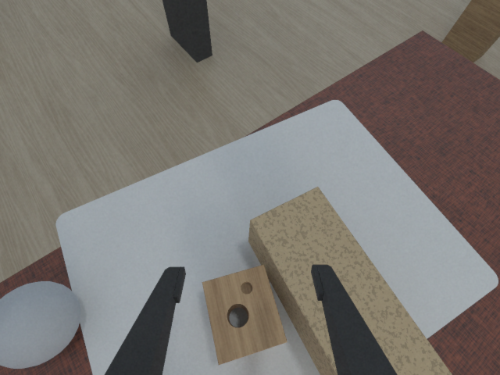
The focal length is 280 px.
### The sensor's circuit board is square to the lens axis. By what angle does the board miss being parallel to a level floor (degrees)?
27

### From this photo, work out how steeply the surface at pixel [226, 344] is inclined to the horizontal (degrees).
0

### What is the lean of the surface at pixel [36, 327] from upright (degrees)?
53

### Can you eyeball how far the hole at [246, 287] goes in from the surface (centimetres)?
0.6

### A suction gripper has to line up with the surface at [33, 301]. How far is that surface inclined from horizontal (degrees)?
36

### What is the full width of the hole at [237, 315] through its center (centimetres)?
1.8

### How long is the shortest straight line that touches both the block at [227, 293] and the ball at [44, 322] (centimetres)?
10.9

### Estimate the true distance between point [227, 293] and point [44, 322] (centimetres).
14.0

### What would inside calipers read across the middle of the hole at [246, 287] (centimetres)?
1.0

